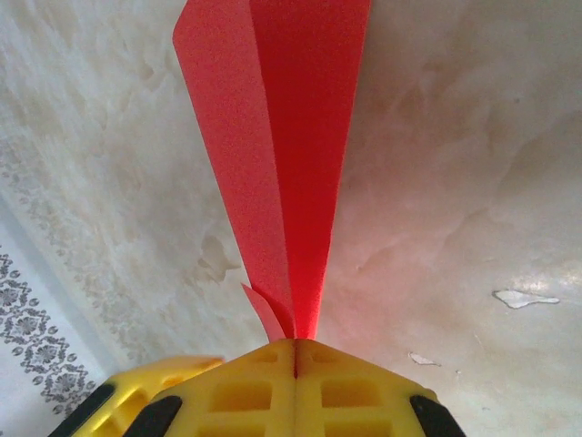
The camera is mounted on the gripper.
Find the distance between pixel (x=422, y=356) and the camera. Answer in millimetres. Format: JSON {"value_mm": 145}
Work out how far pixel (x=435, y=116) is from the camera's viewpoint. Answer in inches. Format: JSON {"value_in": 4.0}
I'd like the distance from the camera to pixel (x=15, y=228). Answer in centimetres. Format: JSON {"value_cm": 64.6}
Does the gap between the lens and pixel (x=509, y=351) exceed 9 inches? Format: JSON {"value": false}
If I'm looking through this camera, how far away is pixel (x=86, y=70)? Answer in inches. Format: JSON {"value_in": 8.6}
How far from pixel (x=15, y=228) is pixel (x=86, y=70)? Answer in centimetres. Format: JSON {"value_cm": 58.1}
